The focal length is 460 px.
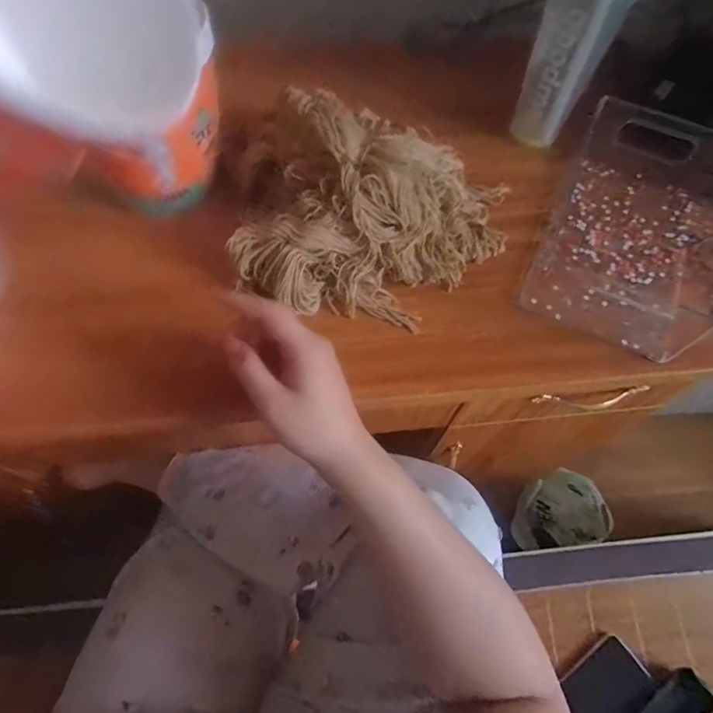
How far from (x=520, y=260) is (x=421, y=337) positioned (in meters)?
0.14

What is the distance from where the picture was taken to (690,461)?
112.5 centimetres

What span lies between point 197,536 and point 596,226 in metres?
0.54

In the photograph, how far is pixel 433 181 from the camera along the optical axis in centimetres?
42.9

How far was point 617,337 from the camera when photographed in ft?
1.41

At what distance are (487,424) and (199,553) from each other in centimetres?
36.7

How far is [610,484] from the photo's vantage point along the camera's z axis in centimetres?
132.8

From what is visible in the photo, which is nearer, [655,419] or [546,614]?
[546,614]

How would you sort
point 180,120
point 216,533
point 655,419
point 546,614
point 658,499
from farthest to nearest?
point 655,419, point 658,499, point 546,614, point 216,533, point 180,120

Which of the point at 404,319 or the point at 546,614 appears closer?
the point at 404,319

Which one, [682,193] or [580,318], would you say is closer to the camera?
[580,318]

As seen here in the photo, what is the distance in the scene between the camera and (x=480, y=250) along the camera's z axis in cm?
46.8

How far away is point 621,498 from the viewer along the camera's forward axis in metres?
1.25

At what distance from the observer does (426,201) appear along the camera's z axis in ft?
1.41

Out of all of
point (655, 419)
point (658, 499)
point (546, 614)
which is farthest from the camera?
point (655, 419)

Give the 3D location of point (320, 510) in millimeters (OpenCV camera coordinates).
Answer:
(-35, 150, 449)

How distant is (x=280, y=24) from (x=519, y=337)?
22.92 inches

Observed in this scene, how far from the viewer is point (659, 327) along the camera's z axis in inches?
16.14

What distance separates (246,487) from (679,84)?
67.3 cm

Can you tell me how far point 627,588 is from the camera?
25.38 inches

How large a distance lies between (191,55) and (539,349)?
39.4cm

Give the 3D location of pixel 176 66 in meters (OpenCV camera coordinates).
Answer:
(-0.150, -0.240, 0.383)

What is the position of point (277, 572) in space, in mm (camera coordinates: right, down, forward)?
(-77, 212, 453)
